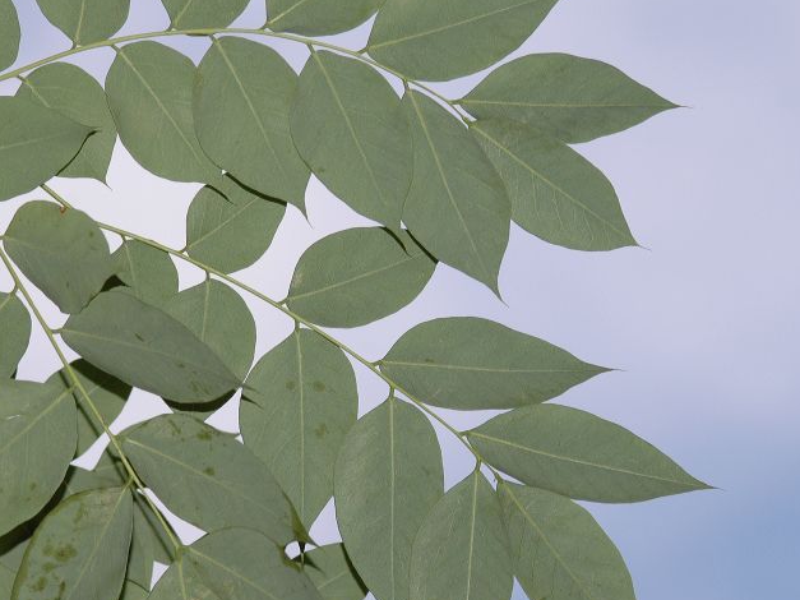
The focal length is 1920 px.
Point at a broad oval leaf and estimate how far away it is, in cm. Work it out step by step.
Location: (480, 364)
Opposite edges: (383, 359), (602, 372)
Size in pixels = sqrt((602 - 383)^2 + (372 - 359)^2) = 219 px
Real size: about 5.5 cm
Depth = focal length * real size / size in pixels = 1920 * 5.5 / 219 = 48.2 cm
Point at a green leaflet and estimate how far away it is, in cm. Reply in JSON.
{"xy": [462, 587], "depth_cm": 46.1}
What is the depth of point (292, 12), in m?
0.48
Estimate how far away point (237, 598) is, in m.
0.44
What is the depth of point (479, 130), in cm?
48.9
